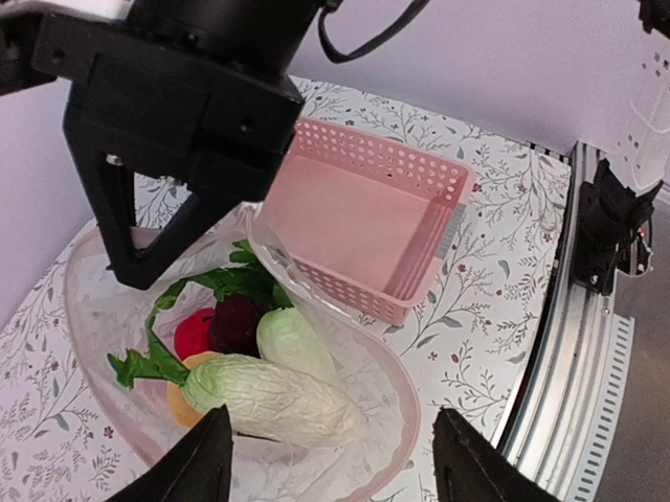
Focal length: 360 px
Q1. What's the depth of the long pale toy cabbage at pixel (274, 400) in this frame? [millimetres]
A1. 199 mm

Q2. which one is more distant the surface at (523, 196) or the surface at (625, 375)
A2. The surface at (523, 196)

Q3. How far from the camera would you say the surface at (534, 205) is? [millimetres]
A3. 472 mm

